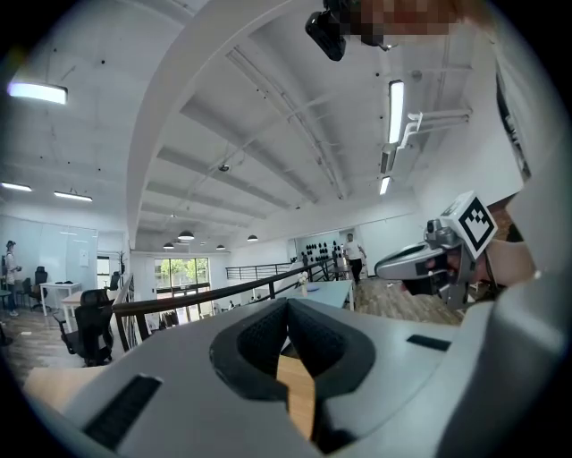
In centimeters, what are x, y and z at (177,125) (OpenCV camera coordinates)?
(-182.1, -180.4, 159.7)

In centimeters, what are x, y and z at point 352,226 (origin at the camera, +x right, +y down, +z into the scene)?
(256.7, -14.4, 470.3)

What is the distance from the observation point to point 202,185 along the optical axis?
350.6 centimetres

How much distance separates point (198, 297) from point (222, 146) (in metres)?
2.734

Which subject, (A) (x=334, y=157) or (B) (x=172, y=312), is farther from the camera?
(B) (x=172, y=312)

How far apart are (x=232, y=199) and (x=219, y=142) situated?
8.541 feet

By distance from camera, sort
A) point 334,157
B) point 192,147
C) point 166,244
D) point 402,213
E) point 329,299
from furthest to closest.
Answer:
point 166,244 → point 402,213 → point 334,157 → point 192,147 → point 329,299

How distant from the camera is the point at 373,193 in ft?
14.409

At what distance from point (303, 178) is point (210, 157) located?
253.8cm

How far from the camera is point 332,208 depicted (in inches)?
200.58

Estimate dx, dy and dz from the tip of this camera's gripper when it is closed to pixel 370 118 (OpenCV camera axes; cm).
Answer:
(152.1, -203.2, 161.2)

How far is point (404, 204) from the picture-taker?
3.796m

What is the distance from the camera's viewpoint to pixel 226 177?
336.0 centimetres

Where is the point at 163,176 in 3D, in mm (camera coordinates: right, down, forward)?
(-3166, -1421, 2706)

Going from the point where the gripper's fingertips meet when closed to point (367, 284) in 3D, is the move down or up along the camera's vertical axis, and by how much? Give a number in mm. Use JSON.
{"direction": "down", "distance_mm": 1531}

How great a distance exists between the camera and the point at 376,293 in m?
2.576

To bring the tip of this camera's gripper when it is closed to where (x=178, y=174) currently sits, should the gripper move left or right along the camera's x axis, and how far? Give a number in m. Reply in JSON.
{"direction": "left", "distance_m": 2.725}

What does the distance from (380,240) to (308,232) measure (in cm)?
271.4

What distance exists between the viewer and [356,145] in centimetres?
242.7

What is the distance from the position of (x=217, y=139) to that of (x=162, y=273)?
6.231m

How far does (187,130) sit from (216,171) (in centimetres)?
135.8

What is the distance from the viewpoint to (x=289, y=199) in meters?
5.266

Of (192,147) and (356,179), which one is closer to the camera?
(192,147)

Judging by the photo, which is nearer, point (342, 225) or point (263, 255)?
point (342, 225)

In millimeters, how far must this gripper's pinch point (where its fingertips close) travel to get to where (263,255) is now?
6169

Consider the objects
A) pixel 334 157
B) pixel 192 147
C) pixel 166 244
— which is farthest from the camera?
pixel 166 244

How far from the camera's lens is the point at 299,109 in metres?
1.447
